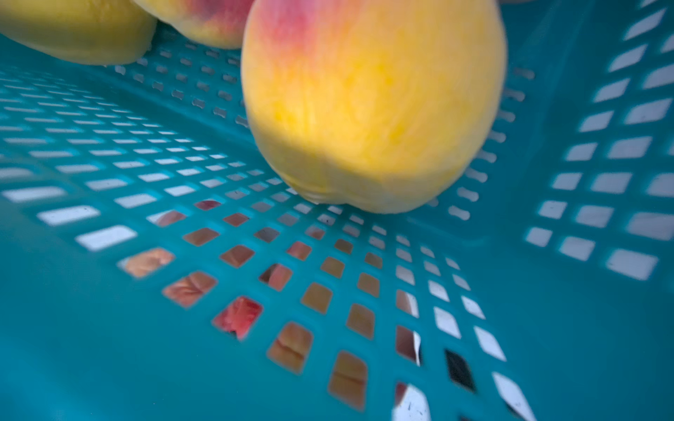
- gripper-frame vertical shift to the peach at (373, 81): 89 mm up
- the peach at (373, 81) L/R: right
